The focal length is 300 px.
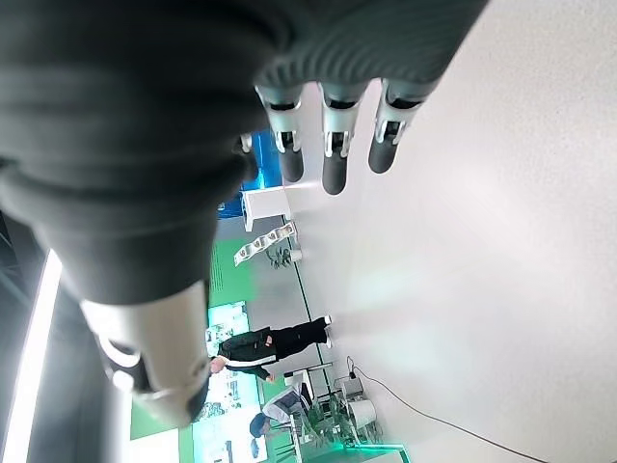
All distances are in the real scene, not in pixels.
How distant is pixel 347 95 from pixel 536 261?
30.75 inches

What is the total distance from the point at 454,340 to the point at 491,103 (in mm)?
724

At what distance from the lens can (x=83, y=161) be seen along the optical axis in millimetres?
50

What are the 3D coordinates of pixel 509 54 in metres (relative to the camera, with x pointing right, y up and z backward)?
(0.441, 0.393, -0.623)

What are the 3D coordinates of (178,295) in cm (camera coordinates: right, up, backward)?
(-2.4, -1.0, -6.4)

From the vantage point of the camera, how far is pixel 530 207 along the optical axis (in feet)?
2.182

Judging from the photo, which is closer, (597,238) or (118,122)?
(118,122)

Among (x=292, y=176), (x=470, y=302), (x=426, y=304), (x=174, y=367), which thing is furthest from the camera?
(x=426, y=304)

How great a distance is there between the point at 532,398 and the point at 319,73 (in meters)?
1.005

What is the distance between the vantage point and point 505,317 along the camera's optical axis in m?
0.801

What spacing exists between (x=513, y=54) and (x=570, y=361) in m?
0.653

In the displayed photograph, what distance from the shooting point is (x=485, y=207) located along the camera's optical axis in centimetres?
78.6

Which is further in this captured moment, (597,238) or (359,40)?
(597,238)

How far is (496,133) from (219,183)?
0.838 metres

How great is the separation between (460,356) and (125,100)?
118.8 centimetres

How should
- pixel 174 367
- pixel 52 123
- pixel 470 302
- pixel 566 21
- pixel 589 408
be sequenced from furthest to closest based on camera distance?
1. pixel 470 302
2. pixel 589 408
3. pixel 566 21
4. pixel 174 367
5. pixel 52 123

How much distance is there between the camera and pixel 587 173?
0.536 metres

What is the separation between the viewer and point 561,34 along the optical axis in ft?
1.683

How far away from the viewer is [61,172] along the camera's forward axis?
0.165 ft

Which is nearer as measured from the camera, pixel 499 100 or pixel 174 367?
pixel 174 367

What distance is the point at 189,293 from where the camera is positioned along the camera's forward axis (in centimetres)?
6.6

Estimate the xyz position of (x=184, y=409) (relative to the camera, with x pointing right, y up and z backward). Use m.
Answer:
(-0.029, -0.043, -0.080)

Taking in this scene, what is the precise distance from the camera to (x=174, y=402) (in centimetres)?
7.6
